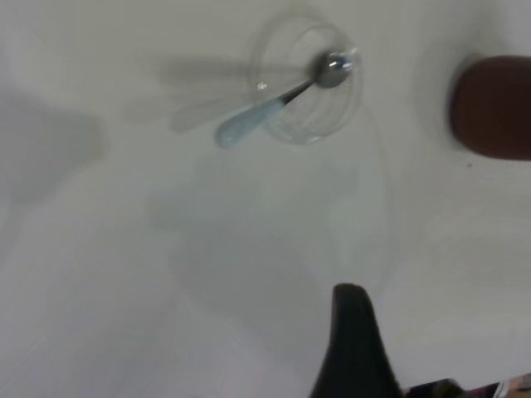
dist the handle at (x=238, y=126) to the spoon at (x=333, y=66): 9 centimetres.
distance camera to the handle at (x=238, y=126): 34 centimetres.
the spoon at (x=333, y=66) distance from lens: 37 centimetres.
